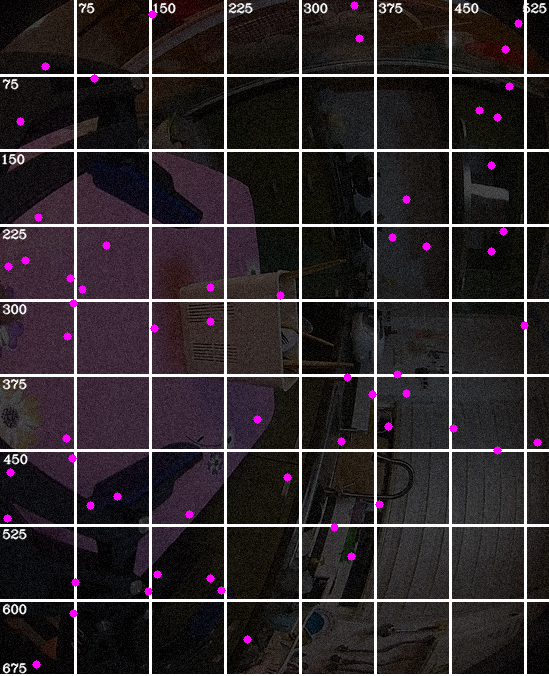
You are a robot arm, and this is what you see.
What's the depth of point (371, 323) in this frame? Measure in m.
1.51m
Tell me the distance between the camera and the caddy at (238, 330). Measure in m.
0.32m
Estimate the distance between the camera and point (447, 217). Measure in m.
1.51m
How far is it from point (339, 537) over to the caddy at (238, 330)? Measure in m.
1.31m
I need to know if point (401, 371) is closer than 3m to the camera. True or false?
true
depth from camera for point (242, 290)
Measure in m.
0.31m
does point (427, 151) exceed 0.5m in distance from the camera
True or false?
true
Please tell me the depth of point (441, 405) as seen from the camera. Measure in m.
1.46m
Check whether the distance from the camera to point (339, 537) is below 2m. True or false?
true
